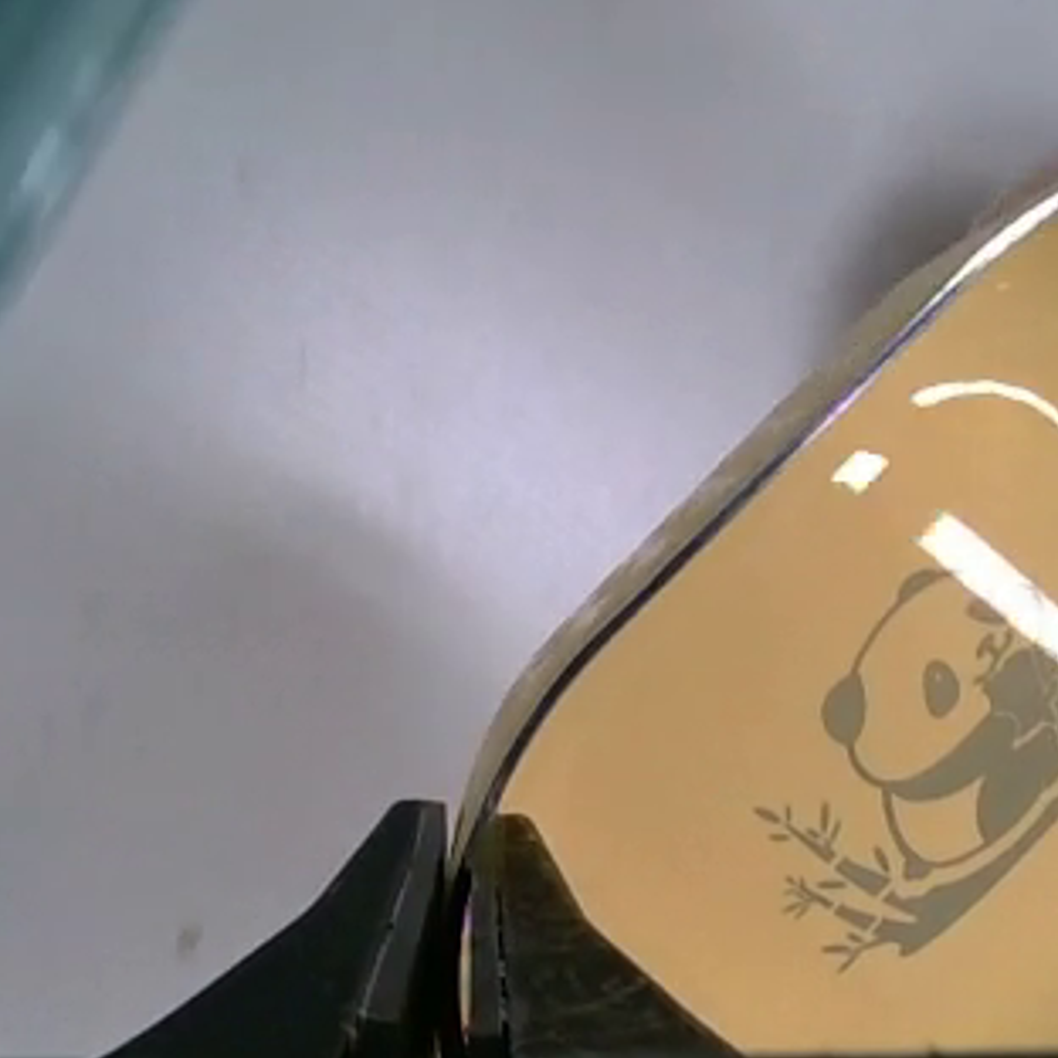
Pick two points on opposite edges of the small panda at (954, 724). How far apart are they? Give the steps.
Actual size: about 2.7 cm
Edge pixels: (885, 806), (1026, 641)
Size in the image = sqrt((1026 - 885)^2 + (806 - 641)^2) = 217 px
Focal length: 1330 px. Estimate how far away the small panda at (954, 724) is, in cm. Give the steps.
Distance from the camera = focal length * actual size / size in the image = 1330 * 2.7 / 217 = 16.5 cm
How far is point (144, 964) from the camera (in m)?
0.30
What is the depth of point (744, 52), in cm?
33.1
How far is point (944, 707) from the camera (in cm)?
16.4
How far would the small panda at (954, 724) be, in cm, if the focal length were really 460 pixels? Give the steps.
Distance from the camera = focal length * actual size / size in the image = 460 * 2.7 / 217 = 5.7 cm
